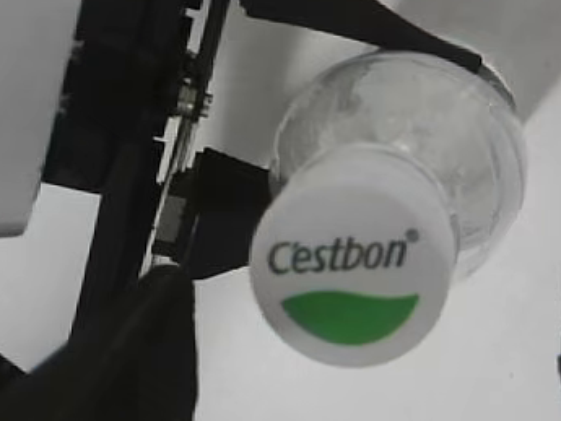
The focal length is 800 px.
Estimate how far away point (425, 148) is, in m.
0.157
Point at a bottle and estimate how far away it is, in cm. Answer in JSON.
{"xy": [397, 168], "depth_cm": 12.9}
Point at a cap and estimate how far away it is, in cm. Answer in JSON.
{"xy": [355, 247], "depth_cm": 12.2}
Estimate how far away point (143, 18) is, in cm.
19.1
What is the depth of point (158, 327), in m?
0.102
